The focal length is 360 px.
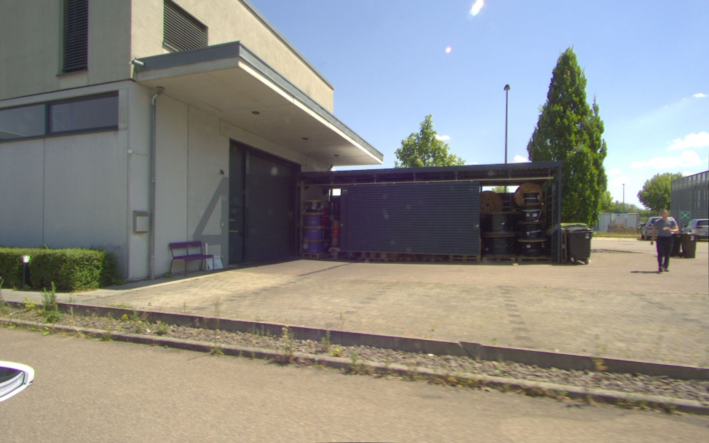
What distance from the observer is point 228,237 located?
39.7 feet

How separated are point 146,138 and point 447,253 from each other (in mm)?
10647

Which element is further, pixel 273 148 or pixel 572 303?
pixel 273 148

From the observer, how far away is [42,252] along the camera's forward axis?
25.9 ft

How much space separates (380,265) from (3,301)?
33.5 ft

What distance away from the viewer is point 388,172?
14.9 m

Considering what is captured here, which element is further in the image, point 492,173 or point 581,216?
point 581,216

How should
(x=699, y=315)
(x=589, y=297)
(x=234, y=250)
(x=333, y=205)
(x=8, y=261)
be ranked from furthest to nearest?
1. (x=333, y=205)
2. (x=234, y=250)
3. (x=8, y=261)
4. (x=589, y=297)
5. (x=699, y=315)

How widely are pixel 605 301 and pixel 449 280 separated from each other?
3413mm

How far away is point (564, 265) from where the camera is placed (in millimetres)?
12669

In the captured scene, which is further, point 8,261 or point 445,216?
point 445,216

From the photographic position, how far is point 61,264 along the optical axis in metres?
7.77

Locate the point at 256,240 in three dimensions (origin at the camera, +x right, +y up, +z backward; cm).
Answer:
(-389, -48, -1435)

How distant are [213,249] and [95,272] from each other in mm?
3733

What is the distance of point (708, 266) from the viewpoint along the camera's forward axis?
38.5ft

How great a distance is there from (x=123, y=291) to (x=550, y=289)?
9.12 meters

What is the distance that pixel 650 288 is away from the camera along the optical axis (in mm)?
8077

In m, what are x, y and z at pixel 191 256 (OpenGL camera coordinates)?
(-4.62, -0.78, -10.24)

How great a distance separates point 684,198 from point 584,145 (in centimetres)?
5945

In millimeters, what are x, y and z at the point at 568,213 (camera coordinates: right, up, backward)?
(9695, 659, -16441)

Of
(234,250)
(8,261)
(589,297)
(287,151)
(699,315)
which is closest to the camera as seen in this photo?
(699,315)

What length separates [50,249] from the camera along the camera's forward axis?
8069mm

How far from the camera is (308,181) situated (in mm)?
17070
